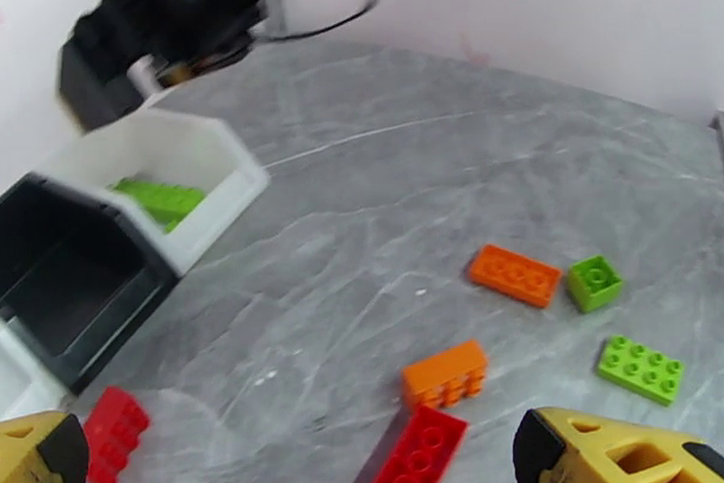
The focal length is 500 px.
If y increases upward from the bottom of the image, is the y of the orange lego seen at column 497, row 267 minus the y of the red lego seen at column 421, row 457 negative or positive?
positive
Which way should the gripper move sideways to back away from the red lego seen at column 421, row 457, right or left, from the camera's view?
left
